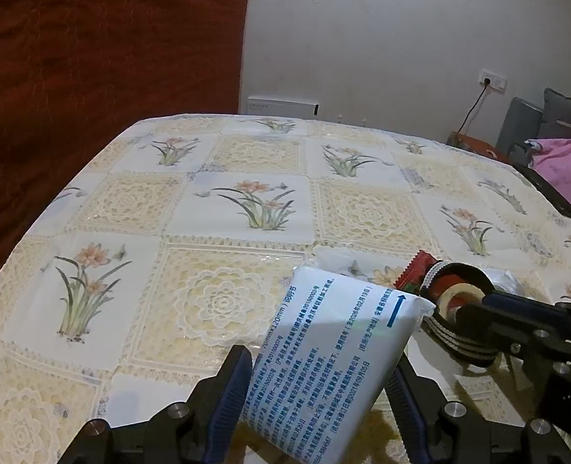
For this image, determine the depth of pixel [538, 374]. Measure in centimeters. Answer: 6.9
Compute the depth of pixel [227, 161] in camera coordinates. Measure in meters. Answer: 0.302
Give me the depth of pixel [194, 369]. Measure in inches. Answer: 5.2
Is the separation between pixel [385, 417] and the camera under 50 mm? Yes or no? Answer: no
